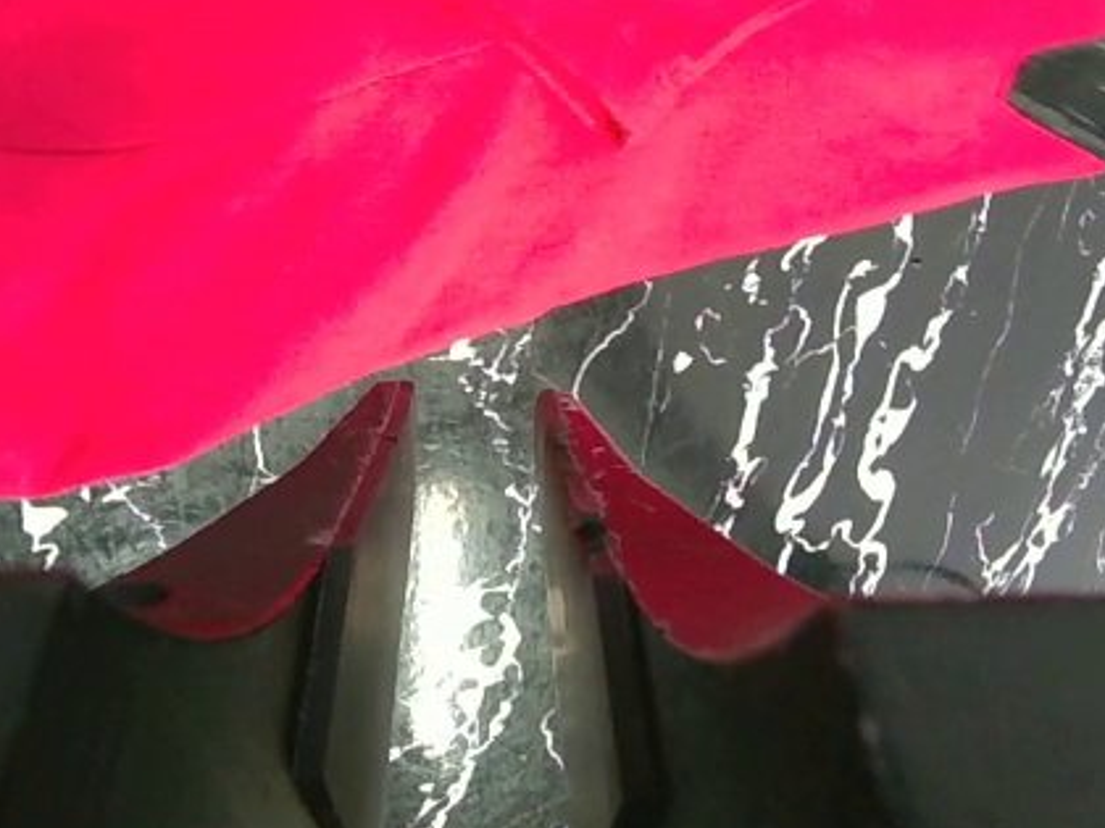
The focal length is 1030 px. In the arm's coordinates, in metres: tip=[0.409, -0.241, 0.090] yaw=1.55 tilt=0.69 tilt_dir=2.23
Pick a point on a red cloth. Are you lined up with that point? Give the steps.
Red cloth: pixel (172, 30)
Going straight down, the gripper lands at: (294, 246)
Offset right in the picture ≈ -0.017 m
Offset up in the picture ≈ 0.043 m
Picture right, in the arm's axes = (cos(yaw), sin(yaw)) = (cos(1.55), sin(1.55)) = (0.021, 1.000)
Picture up, in the arm's axes = (-sin(yaw), cos(yaw)) = (-1.000, 0.021)
Move = offset right · picture right + offset up · picture up = -0.017 · (0.021, 1.000) + 0.043 · (-1.000, 0.021) = (-0.043, -0.016) m
New position = tip + move = (0.409, -0.241) + (-0.043, -0.016) = (0.366, -0.257) m
Length of the move = √((-0.043)² + (-0.016)²) = 0.046 m
Lined up (within 0.02 m)? 0.046 ≥ 0.02, so no
